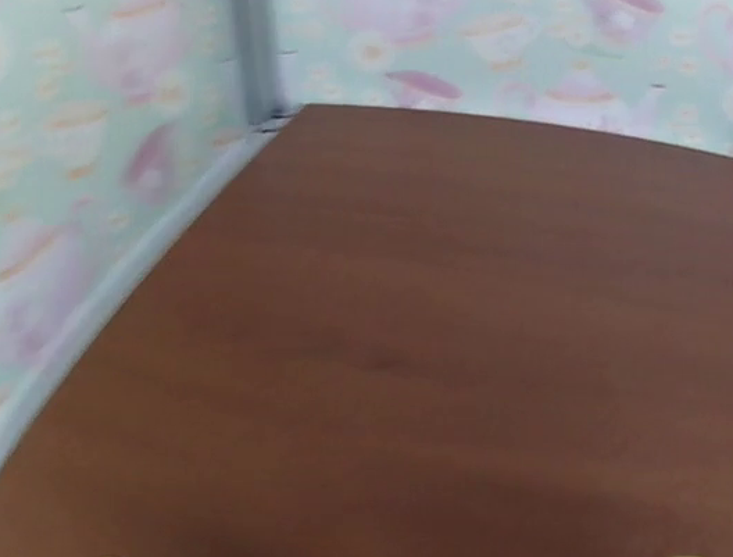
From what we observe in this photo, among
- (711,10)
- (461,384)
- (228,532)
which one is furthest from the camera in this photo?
(711,10)

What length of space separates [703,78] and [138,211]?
0.449 meters

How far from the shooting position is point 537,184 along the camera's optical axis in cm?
35.7

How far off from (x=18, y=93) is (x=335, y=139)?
0.757 ft

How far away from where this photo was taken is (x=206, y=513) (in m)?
0.195

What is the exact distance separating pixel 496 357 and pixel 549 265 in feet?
0.240

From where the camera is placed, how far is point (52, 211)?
1.044 feet

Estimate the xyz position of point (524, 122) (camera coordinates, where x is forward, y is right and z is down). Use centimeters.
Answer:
(42.9, 12.0, -12.1)

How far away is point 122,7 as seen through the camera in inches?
13.26

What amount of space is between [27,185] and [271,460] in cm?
22.2

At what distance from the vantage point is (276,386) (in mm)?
241

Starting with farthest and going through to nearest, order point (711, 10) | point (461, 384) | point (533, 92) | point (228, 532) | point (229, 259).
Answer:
point (533, 92), point (711, 10), point (229, 259), point (461, 384), point (228, 532)

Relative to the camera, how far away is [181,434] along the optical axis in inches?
8.81

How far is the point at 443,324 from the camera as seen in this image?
0.263 m

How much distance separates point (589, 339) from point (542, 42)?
11.13 inches

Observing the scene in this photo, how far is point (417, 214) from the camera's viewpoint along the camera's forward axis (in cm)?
33.5

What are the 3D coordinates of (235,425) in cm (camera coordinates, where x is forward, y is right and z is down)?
(22.6, -5.3, 5.8)

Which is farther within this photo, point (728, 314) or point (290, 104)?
point (290, 104)

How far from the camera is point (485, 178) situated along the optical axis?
36.3 cm

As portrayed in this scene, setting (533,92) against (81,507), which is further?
(533,92)

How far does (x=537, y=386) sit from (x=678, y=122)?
320 mm

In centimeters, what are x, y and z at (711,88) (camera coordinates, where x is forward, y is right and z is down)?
(39.3, 27.6, -15.9)
